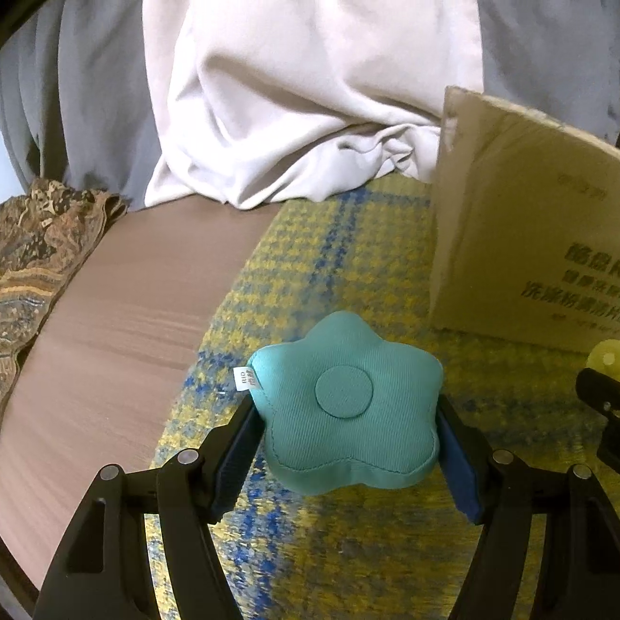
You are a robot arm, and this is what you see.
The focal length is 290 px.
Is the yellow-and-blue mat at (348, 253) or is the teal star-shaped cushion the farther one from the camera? The yellow-and-blue mat
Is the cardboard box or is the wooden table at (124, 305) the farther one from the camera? The wooden table
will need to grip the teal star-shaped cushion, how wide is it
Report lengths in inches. Roughly 2.6 inches
